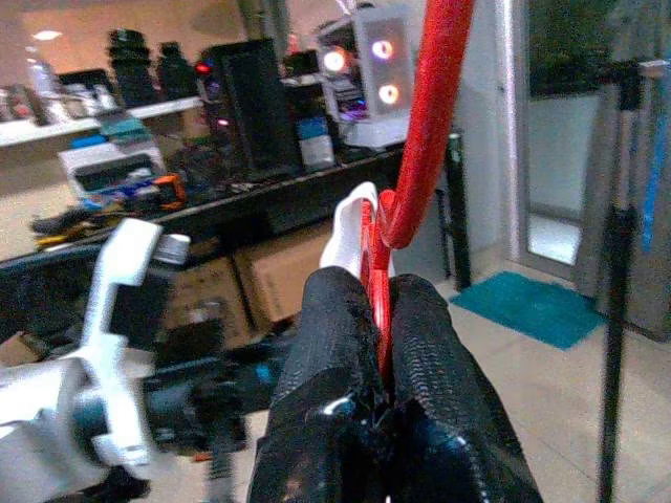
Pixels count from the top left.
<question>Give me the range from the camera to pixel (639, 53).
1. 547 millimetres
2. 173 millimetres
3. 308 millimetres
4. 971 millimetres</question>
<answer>4</answer>
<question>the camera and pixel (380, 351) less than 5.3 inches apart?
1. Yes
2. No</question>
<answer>1</answer>
